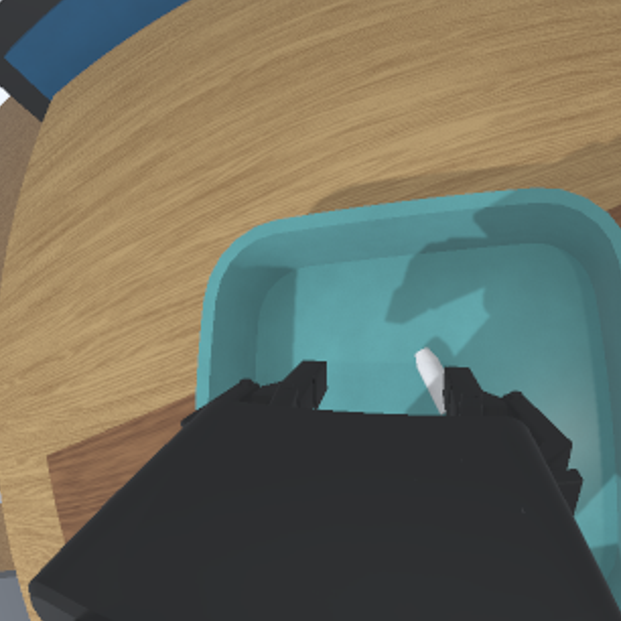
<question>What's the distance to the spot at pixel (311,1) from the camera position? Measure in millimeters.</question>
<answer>approx. 338 mm</answer>
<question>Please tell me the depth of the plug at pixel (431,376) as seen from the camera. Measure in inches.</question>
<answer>approx. 7.2 in</answer>
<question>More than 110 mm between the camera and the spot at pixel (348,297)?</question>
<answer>yep</answer>
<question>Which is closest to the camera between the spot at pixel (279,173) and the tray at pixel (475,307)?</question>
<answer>the tray at pixel (475,307)</answer>
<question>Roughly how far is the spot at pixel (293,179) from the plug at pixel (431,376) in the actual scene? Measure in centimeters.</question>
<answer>approx. 16.0 cm</answer>
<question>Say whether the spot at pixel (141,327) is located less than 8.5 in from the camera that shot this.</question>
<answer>nope</answer>
